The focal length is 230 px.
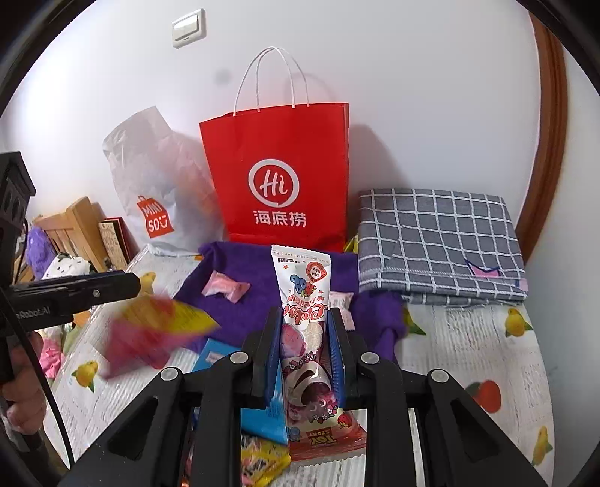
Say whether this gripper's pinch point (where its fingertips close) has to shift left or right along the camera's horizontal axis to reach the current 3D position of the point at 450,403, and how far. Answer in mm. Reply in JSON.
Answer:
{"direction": "right", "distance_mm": 46}

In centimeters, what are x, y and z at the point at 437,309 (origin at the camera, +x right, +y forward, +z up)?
(21.4, 32.0, -8.8)

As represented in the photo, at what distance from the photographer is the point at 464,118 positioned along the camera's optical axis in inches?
12.26

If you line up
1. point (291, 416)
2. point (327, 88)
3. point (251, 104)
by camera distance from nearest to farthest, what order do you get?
point (291, 416) → point (327, 88) → point (251, 104)

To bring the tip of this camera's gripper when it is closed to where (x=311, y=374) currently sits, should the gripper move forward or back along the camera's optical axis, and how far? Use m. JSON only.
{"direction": "back", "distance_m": 0.031}

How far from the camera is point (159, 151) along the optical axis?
0.319 meters

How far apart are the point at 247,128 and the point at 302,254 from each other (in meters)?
0.257

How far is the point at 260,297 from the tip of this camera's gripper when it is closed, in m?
0.253

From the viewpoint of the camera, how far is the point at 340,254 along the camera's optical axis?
1.286 ft

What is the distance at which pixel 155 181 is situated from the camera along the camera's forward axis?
33.5 cm

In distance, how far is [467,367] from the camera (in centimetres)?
23.6

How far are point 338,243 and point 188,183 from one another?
30.2 centimetres

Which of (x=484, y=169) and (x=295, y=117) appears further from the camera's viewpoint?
(x=484, y=169)

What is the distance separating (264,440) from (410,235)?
373 mm

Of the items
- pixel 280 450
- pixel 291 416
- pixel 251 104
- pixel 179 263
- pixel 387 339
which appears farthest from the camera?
pixel 179 263

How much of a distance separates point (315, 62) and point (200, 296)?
473 millimetres

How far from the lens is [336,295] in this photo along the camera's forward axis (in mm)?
344

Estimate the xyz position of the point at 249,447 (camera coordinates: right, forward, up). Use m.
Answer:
(-0.054, 0.164, -0.189)

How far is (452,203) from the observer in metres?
0.388

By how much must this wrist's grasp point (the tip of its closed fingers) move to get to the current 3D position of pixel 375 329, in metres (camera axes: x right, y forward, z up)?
(0.094, 0.157, -0.063)

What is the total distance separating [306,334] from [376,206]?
1.213ft

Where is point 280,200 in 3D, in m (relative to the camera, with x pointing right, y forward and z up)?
(-0.040, 0.366, 0.087)

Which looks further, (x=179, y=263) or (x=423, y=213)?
(x=179, y=263)

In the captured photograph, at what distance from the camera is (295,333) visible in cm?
10.7

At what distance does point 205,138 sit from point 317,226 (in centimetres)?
23.9

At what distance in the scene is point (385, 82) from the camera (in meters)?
0.315
